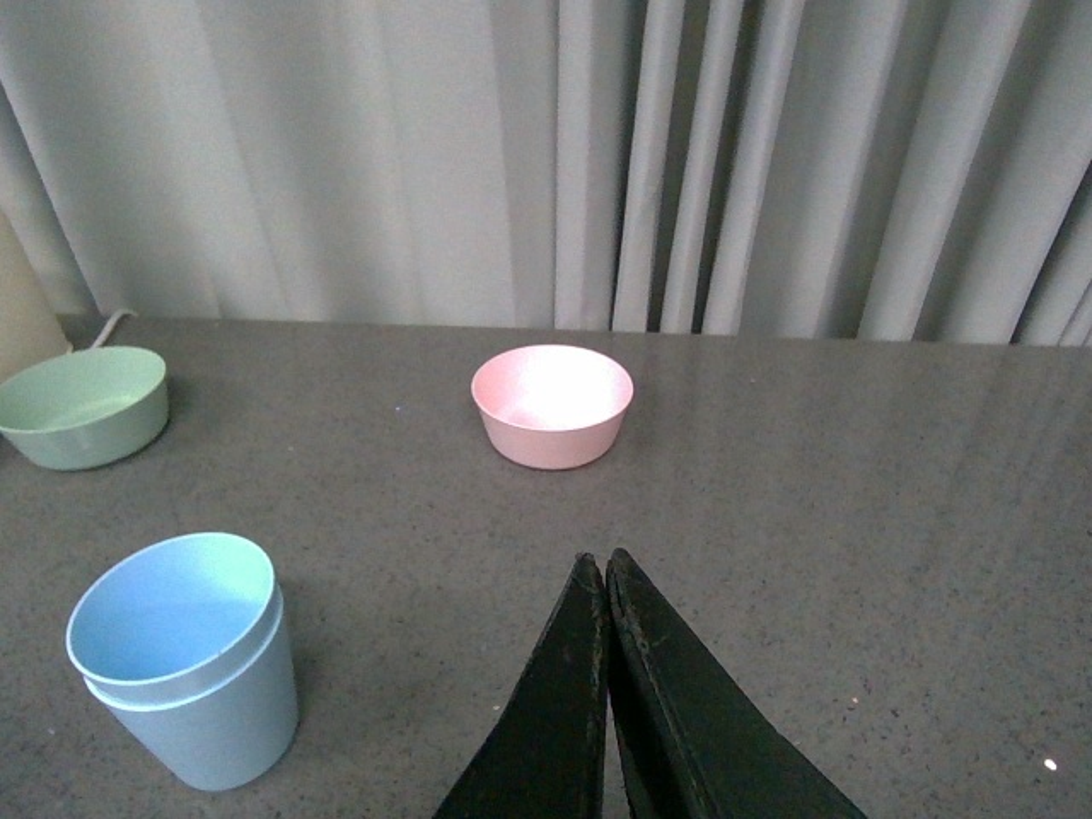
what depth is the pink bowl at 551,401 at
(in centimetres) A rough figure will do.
That's 56 centimetres.
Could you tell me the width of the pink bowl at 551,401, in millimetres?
It's about 113 millimetres across.
